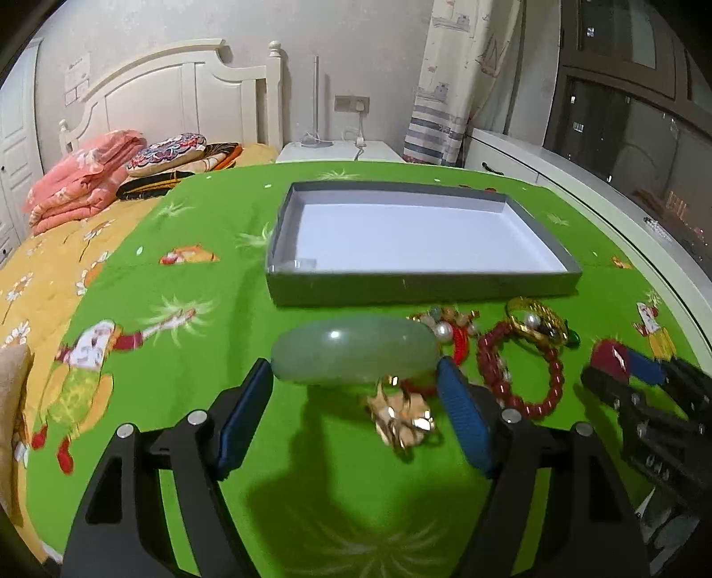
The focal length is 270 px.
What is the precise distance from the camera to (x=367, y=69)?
1019 millimetres

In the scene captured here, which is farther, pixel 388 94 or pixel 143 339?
pixel 388 94

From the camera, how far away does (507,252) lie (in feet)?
0.874

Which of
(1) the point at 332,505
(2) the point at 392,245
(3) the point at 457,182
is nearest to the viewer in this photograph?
(1) the point at 332,505

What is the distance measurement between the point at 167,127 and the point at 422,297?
1.577 meters

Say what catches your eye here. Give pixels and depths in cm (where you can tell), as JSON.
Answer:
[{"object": "jade bangle", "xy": [354, 350]}, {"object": "gray tray", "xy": [418, 291], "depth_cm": 20.2}]

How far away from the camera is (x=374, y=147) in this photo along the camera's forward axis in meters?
1.166

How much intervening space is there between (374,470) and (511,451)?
0.287ft

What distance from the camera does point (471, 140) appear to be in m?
0.830

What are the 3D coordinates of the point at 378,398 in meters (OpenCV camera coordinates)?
(0.013, 0.056, 0.139)

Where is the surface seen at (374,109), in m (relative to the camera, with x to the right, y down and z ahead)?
(0.101, -0.932, 1.175)

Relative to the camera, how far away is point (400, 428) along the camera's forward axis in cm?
12.2

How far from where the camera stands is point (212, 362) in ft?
0.521

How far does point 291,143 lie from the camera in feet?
3.951

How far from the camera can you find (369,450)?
5.03 inches

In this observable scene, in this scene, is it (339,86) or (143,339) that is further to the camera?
(339,86)

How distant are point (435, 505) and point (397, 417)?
0.054 m

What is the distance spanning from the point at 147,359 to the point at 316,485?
5.70 inches
